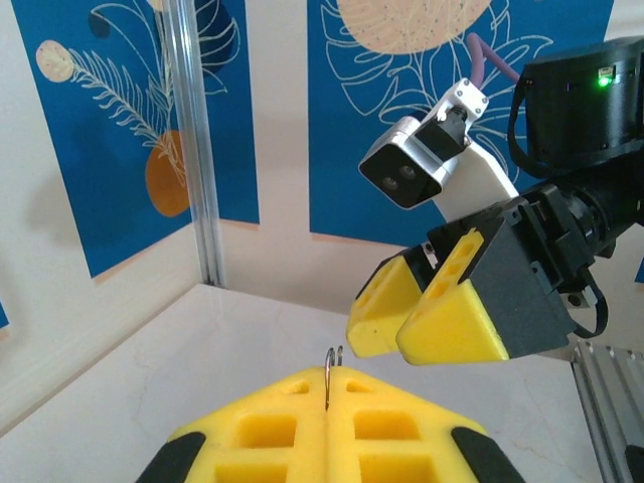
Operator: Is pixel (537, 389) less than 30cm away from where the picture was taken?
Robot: no
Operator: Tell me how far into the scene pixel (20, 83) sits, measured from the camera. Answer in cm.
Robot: ~48.0cm
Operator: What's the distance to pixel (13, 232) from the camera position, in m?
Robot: ~0.497m
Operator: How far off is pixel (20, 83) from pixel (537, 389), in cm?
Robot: ~80.0cm
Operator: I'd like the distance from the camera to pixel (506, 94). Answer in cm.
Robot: ~56.9cm
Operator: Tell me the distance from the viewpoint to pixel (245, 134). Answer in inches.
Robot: ~29.4in
